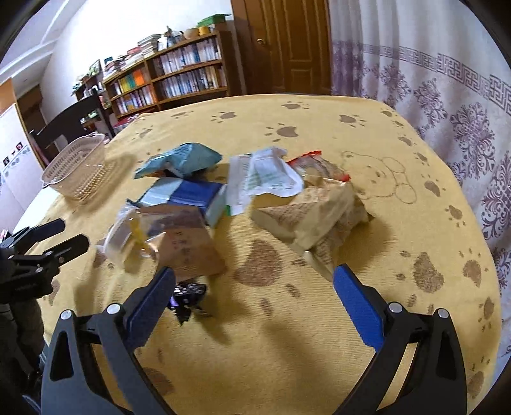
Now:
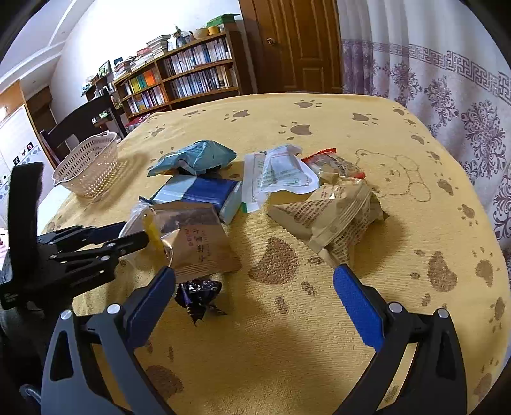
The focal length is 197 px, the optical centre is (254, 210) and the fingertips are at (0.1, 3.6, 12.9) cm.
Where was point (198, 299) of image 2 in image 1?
[184, 301]
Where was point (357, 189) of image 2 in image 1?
[340, 192]
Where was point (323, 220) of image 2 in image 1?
[306, 223]
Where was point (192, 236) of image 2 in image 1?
[177, 239]
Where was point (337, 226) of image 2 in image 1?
[320, 229]
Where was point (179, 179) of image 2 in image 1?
[165, 181]
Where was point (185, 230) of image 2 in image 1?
[171, 233]
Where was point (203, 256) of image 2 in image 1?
[188, 259]
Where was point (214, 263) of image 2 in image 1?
[199, 265]
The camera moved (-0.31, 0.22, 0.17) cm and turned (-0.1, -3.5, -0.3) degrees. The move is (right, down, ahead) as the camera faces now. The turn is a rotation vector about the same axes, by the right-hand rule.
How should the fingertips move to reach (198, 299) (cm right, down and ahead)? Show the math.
In image 1: (184, 301)
Lens distortion: too large to triangulate
Depth ~ 12.8 cm
Right of the camera ~ -4.0 cm
Down from the camera ~ 6.4 cm
Offset = (right, down, depth) - fingertips = (-4.0, 6.4, 12.8) - (0.1, 3.6, 12.9) = (-4.1, 2.8, -0.1) cm
Is that point where the fingertips would close? no
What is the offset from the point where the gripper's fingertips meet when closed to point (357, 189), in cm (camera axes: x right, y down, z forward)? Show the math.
In image 1: (340, 192)
Lens distortion: too large to triangulate
Depth ~ 13.5 cm
Right of the camera ~ 7.8 cm
Down from the camera ~ -1.6 cm
Offset = (right, down, depth) - fingertips = (7.8, -1.6, 13.5) - (0.1, 3.6, 12.9) = (7.7, -5.2, 0.6) cm
Is that point where the fingertips would close? no
